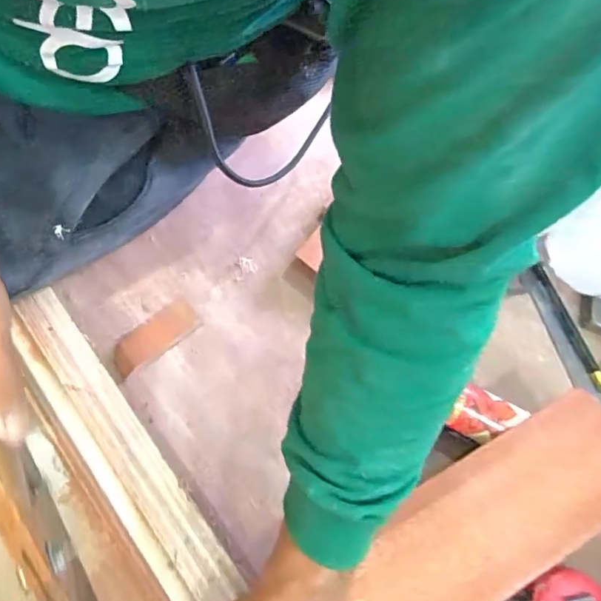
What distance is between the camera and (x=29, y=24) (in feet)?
0.833

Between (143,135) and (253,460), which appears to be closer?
(143,135)

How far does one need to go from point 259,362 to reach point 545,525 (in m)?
0.244

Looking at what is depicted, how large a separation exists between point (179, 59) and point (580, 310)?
46.4cm

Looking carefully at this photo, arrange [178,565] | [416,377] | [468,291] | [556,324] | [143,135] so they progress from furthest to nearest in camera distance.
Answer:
[556,324] > [178,565] > [143,135] > [416,377] > [468,291]

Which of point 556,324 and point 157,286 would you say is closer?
point 157,286

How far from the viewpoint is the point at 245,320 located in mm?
522

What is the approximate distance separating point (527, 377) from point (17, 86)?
51.2 cm

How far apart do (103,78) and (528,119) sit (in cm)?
23.5

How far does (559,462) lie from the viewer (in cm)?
48.3

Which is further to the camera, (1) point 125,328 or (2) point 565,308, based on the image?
(2) point 565,308

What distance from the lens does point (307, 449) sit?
1.121 ft

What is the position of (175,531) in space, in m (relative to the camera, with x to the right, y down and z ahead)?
(-0.099, 0.170, 0.417)

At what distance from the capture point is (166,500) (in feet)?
1.379

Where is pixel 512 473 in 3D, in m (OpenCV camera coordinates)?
(0.155, 0.127, 0.478)

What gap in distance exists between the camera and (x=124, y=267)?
496mm

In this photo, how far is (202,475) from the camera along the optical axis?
47.3 centimetres

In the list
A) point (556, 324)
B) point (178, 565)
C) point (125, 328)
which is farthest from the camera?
point (556, 324)

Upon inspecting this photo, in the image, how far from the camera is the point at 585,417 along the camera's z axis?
1.644ft

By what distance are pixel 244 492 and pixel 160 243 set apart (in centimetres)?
23.6

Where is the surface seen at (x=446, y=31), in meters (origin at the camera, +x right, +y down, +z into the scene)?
(0.047, -0.090, 0.175)

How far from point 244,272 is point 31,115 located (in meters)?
0.258

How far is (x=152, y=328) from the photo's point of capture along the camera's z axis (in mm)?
490
